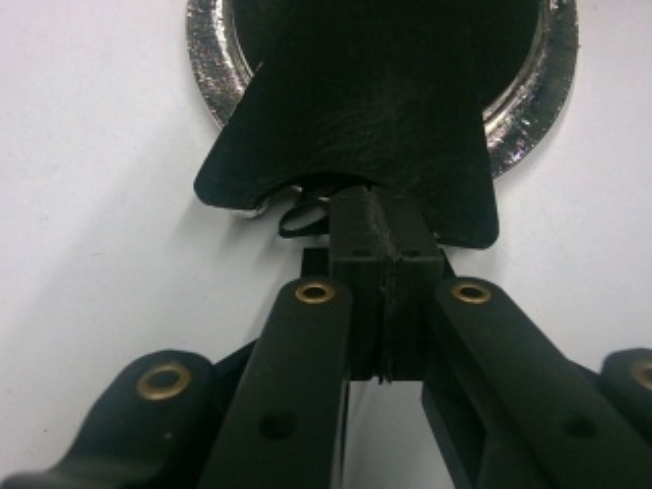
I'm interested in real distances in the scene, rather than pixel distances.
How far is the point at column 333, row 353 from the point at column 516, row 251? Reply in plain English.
I get 73 mm.

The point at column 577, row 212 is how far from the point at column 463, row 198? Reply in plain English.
I'd say 42 mm.

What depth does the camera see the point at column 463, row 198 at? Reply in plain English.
It's 100 mm away.

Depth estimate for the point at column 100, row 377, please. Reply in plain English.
Approximately 98 mm.

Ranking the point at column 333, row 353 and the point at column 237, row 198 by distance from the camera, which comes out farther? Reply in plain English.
The point at column 237, row 198.

